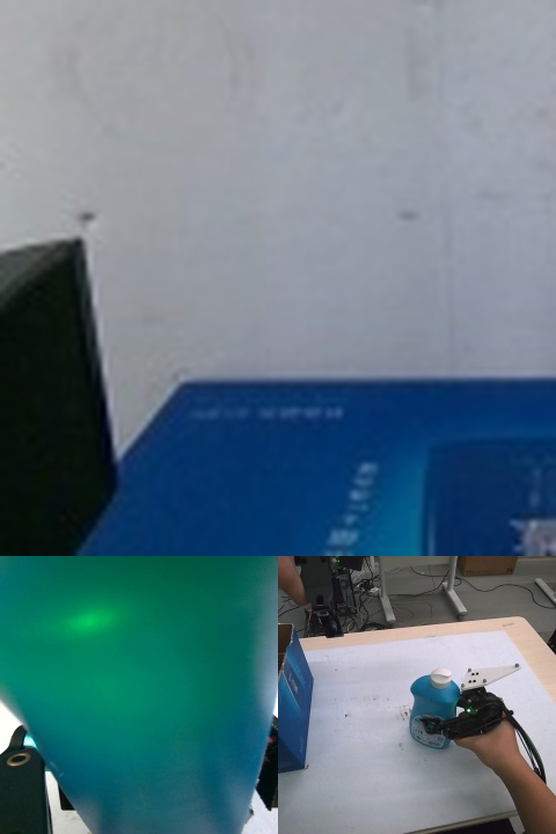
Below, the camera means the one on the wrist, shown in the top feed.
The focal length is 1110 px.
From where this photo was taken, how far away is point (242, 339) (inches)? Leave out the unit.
14.6
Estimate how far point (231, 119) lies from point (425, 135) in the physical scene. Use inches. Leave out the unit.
2.3
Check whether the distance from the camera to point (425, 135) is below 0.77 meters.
Yes.
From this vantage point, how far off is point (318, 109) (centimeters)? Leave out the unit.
34.0
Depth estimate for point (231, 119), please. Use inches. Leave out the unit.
13.7
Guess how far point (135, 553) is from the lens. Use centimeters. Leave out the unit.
28.1
